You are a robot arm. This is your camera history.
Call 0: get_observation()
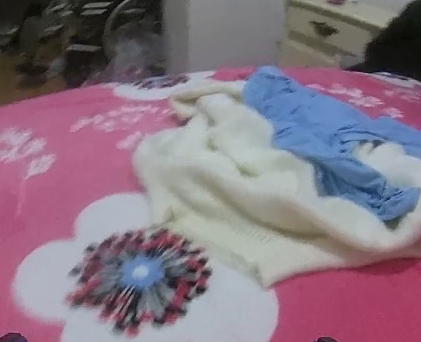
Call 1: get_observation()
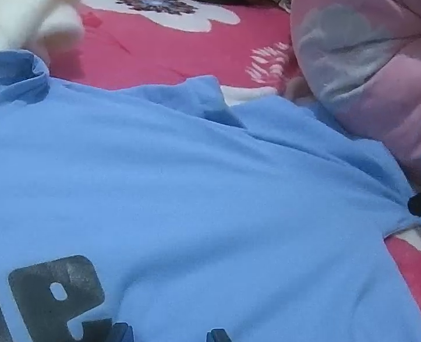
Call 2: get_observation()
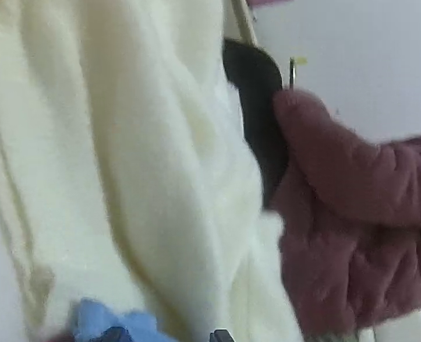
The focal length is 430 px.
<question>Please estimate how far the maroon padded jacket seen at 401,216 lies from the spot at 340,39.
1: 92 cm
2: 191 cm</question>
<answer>1: 92 cm</answer>
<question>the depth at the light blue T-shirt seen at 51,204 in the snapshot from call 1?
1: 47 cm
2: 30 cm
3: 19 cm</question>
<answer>3: 19 cm</answer>
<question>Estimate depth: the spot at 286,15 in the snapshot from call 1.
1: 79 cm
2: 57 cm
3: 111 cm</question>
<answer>1: 79 cm</answer>
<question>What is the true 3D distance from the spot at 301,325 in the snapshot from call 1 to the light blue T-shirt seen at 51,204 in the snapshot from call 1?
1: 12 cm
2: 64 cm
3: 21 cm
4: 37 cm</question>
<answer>1: 12 cm</answer>
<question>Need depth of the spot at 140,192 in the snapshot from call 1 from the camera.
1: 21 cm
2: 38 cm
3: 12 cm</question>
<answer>1: 21 cm</answer>
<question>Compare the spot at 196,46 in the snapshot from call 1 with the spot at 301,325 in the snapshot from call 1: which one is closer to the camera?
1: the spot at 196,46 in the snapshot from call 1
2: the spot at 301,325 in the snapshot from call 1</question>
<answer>2: the spot at 301,325 in the snapshot from call 1</answer>
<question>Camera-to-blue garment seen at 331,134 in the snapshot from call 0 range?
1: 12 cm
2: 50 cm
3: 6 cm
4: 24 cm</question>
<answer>2: 50 cm</answer>
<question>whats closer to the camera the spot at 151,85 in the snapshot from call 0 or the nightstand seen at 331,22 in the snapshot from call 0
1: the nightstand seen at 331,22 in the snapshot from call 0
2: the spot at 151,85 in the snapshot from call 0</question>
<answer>2: the spot at 151,85 in the snapshot from call 0</answer>
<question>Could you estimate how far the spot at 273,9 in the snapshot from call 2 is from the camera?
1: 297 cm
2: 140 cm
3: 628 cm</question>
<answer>2: 140 cm</answer>
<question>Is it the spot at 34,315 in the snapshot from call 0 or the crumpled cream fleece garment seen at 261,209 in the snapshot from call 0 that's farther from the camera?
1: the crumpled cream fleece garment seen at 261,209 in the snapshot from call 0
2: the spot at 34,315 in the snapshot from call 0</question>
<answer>1: the crumpled cream fleece garment seen at 261,209 in the snapshot from call 0</answer>
